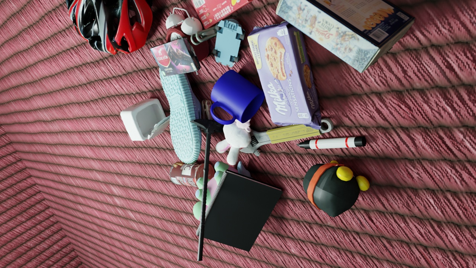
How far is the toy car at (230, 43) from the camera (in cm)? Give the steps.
Edge pixels: (233, 19), (221, 64)
Actual size: about 9.5 cm
Size in pixels = sqrt((233 - 221)^2 + (64 - 19)^2) = 47 px
Focal length: about 340 px
Distance = focal length * actual size / size in pixels = 340 * 9.5 / 47 = 68.7 cm
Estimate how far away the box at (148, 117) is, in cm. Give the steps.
Edge pixels: (129, 135), (169, 117)
Actual size: about 12.2 cm
Size in pixels = sqrt((169 - 129)^2 + (135 - 117)^2) = 44 px
Distance = focal length * actual size / size in pixels = 340 * 12.2 / 44 = 94.3 cm
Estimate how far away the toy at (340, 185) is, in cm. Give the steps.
Edge pixels: (306, 173), (356, 201)
Actual size: about 11.2 cm
Size in pixels = sqrt((356 - 306)^2 + (201 - 173)^2) = 57 px
Distance = focal length * actual size / size in pixels = 340 * 11.2 / 57 = 66.8 cm
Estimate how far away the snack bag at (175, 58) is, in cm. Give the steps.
Edge pixels: (157, 64), (194, 51)
Actual size: about 8.6 cm
Size in pixels = sqrt((194 - 157)^2 + (64 - 51)^2) = 39 px
Distance = focal length * actual size / size in pixels = 340 * 8.6 / 39 = 75.0 cm
